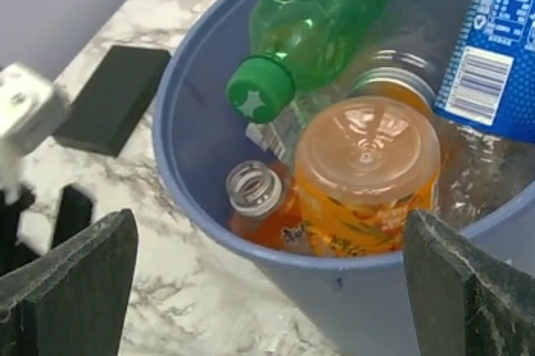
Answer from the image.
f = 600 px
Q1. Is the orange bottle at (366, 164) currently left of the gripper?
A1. No

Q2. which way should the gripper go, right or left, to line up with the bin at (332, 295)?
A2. Right

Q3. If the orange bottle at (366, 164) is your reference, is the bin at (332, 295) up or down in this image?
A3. Down

